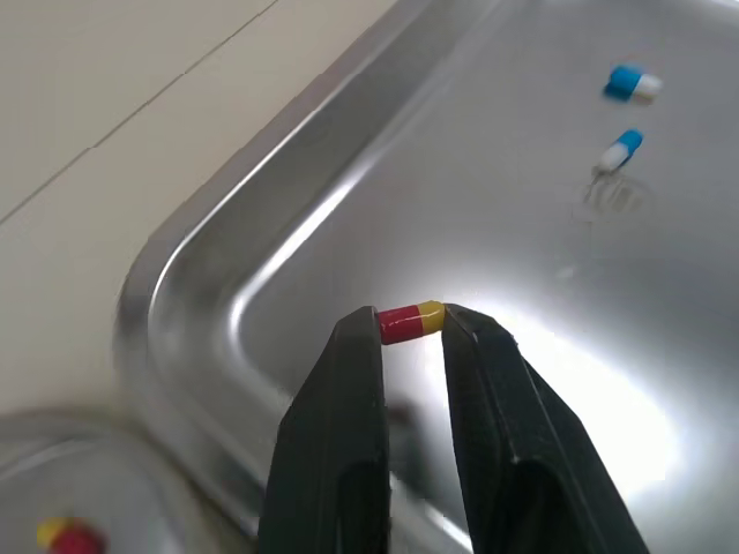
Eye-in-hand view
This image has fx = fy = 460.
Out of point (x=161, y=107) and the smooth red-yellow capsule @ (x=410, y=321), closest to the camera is the smooth red-yellow capsule @ (x=410, y=321).
